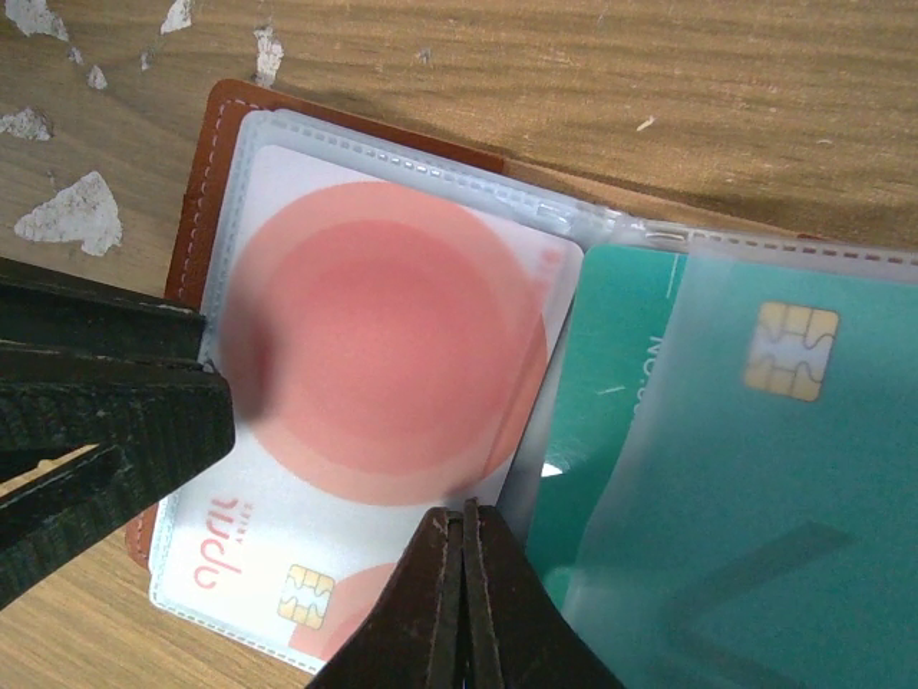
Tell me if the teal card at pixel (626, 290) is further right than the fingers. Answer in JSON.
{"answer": true}
